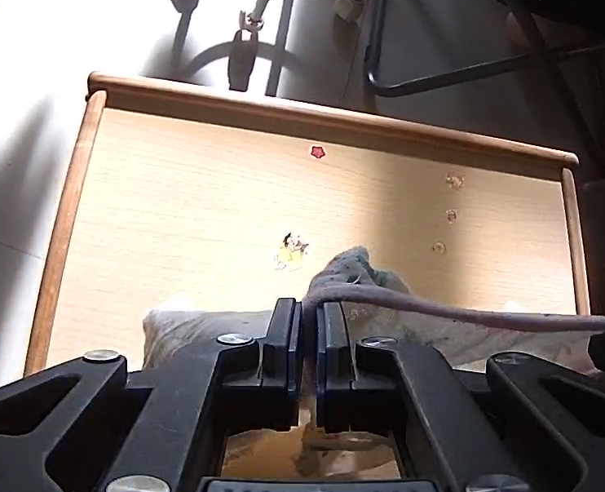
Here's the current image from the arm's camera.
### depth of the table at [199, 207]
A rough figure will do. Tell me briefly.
Around 20 inches.

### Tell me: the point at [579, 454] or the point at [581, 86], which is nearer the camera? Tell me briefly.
The point at [579, 454], by the look of it.

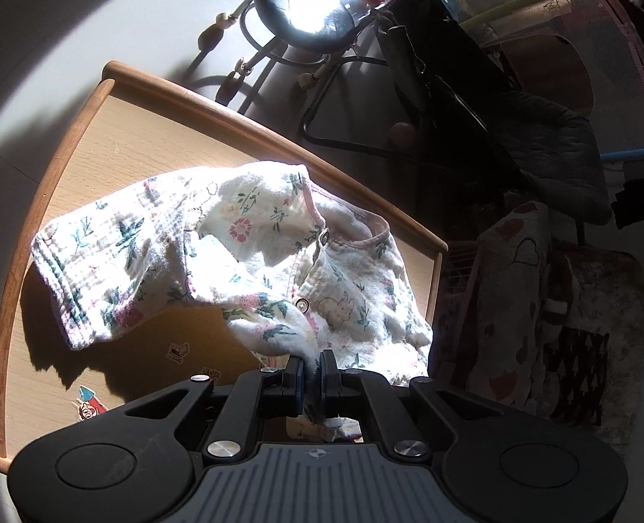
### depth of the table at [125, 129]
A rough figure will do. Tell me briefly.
Around 9 inches.

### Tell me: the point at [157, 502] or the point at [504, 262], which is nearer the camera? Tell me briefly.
The point at [157, 502], by the look of it.

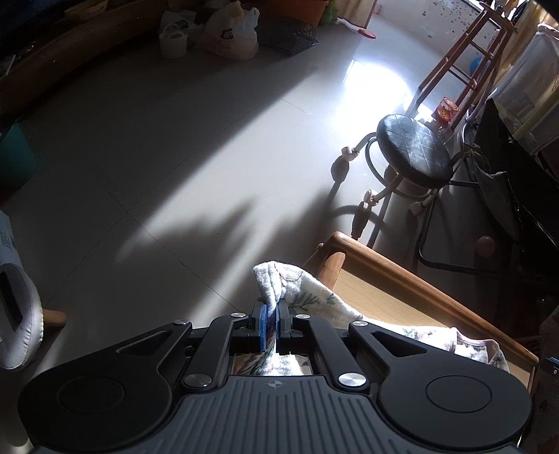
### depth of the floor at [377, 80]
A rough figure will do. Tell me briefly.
Around 55 inches.

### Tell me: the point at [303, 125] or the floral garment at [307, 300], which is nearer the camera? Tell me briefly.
The floral garment at [307, 300], by the look of it.

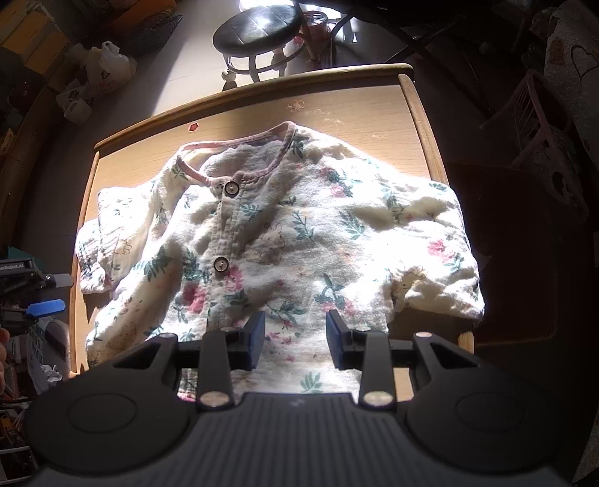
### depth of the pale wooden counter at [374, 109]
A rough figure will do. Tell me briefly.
Around 11 inches.

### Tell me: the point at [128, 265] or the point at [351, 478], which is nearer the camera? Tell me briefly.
The point at [351, 478], by the look of it.

